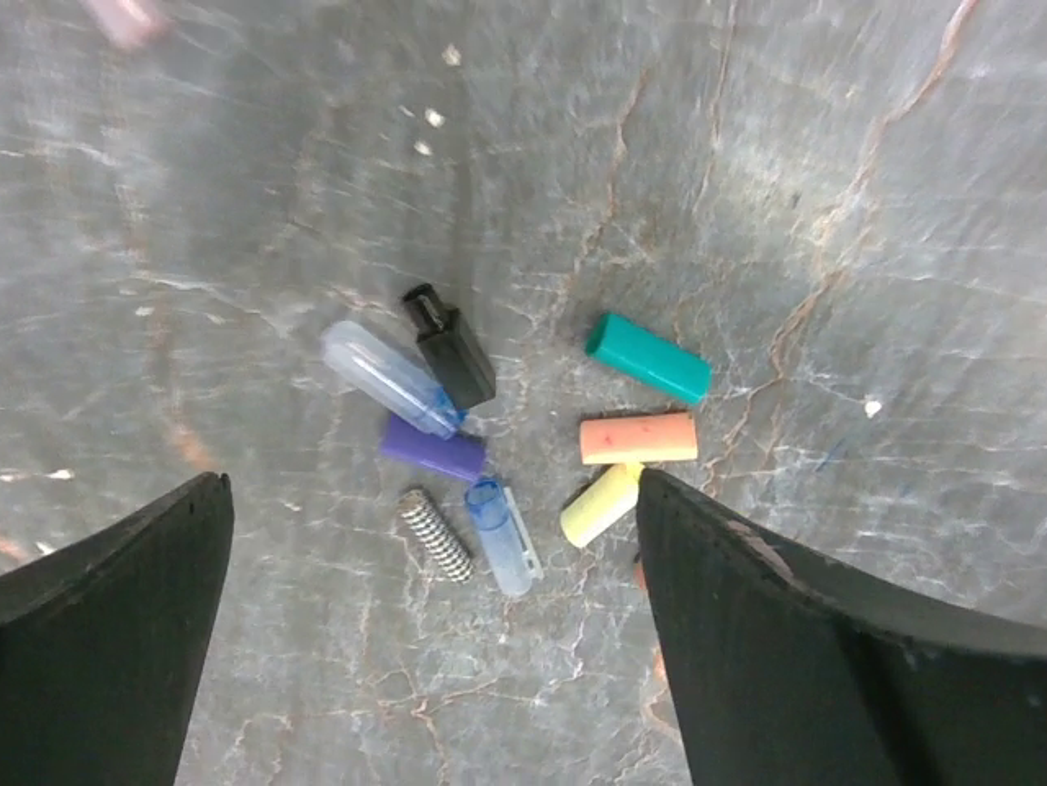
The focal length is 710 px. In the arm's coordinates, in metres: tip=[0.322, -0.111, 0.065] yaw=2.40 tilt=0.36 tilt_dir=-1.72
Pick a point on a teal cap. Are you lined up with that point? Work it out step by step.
Teal cap: at (625, 347)
Going straight down, the gripper lands at: (470, 367)
Error right in the image ~ 0.039 m
Error up in the image ~ 0.012 m
Image right, in the arm's axes = (cos(yaw), sin(yaw)) = (cos(2.40), sin(2.40)) = (-0.737, 0.675)
Image up, in the arm's axes = (-sin(yaw), cos(yaw)) = (-0.675, -0.737)
Move = error right * image right + error up * image up = 0.039 * (-0.737, 0.675) + 0.012 * (-0.675, -0.737) = (-0.037, 0.017) m
Goal = tip + move = (0.322, -0.111) + (-0.037, 0.017) = (0.285, -0.094) m
Length of the move = sqrt((-0.037)**2 + 0.017**2) = 0.041 m
Lined up (within 0.02 m)? 0.041 >= 0.02, so no
